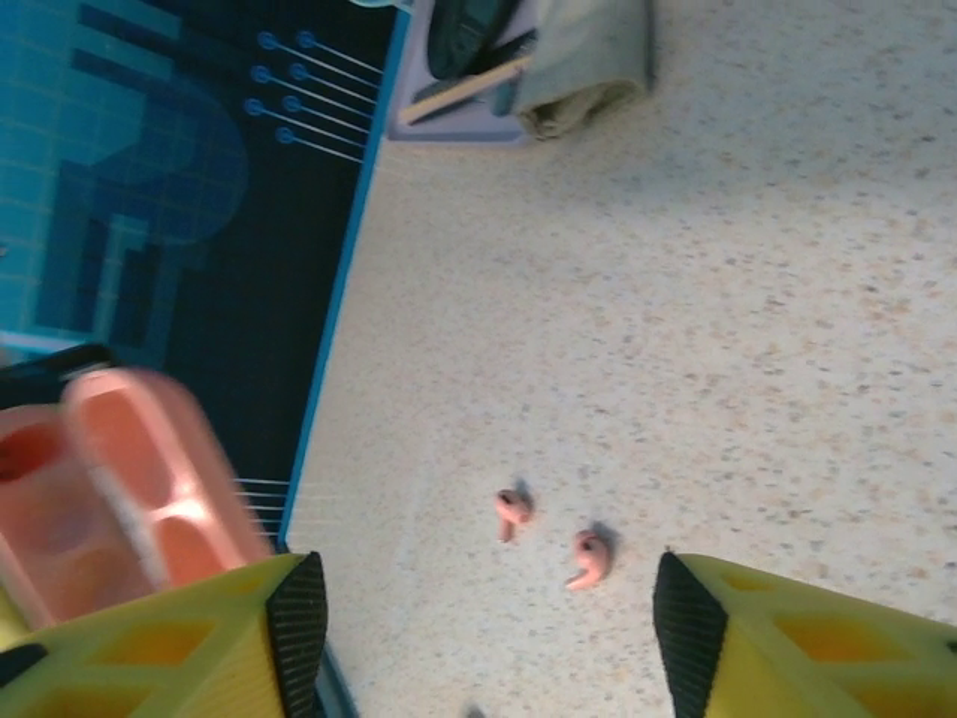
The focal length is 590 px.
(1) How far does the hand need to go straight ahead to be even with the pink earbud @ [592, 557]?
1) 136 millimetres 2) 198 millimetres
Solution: 1) 136 millimetres
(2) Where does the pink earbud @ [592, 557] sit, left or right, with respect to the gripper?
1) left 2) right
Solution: 2) right
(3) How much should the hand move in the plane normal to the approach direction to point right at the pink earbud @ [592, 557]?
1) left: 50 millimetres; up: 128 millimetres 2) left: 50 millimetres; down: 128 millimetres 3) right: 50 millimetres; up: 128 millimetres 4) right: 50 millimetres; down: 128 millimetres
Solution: 4) right: 50 millimetres; down: 128 millimetres
